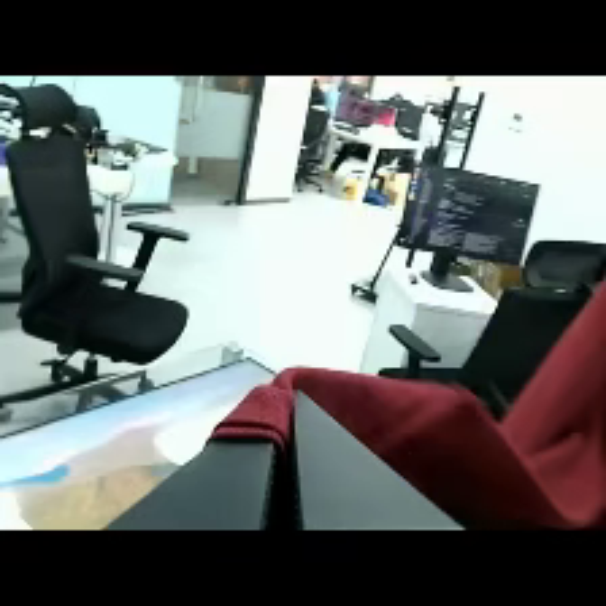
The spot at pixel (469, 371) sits 80.4 inches from the camera.
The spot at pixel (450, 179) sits 109.4 inches from the camera.
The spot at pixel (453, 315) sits 107.0 inches from the camera.
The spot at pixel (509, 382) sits 79.8 inches from the camera.
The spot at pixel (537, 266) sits 84.2 inches from the camera.
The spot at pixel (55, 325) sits 86.7 inches from the camera.
